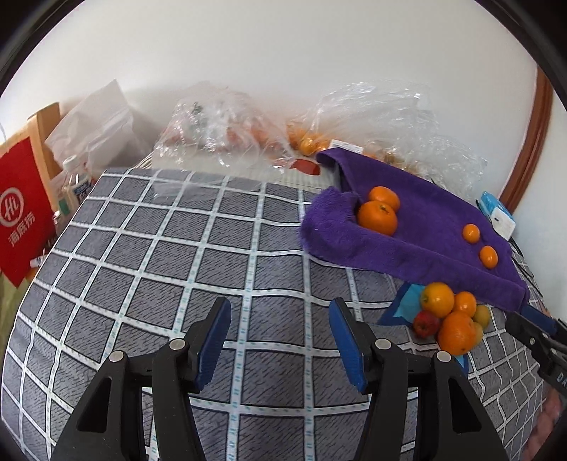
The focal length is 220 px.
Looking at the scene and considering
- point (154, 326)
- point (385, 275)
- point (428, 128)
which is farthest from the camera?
point (428, 128)

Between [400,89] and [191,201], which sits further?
[400,89]

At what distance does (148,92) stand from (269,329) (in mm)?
549

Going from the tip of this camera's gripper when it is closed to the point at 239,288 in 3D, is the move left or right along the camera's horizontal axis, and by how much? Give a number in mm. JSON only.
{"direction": "left", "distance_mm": 29}

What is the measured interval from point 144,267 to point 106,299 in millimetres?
42

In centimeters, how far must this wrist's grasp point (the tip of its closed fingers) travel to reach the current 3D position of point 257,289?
2.6

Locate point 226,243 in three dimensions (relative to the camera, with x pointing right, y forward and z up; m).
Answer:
(-0.045, 0.178, 0.002)

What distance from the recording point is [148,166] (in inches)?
8.64

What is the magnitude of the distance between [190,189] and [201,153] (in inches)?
2.43

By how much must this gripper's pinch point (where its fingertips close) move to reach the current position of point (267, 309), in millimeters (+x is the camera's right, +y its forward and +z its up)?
(-8, 11, -7)

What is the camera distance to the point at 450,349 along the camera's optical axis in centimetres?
12.0

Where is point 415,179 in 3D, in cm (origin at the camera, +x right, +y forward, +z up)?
(22.9, 30.4, 11.1)

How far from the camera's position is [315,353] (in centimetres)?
12.3

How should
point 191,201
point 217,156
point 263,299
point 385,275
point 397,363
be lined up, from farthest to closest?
point 217,156 > point 191,201 > point 385,275 > point 263,299 > point 397,363

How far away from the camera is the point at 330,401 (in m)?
0.101

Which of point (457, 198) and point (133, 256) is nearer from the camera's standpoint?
point (133, 256)

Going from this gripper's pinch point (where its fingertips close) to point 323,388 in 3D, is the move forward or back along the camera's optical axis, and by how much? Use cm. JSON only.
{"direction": "back", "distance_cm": 2.3}

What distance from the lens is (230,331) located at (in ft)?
0.417

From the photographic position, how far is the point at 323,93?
0.354 metres

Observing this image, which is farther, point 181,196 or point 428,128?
point 428,128

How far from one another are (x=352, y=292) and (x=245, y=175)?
17.2cm

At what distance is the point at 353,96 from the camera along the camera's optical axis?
0.313 metres

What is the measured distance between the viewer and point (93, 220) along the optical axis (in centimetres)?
16.2

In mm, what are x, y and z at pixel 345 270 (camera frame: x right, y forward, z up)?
(56, 181, -21)

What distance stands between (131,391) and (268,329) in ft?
0.304

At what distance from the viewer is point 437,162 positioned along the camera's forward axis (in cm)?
34.9

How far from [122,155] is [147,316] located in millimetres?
385
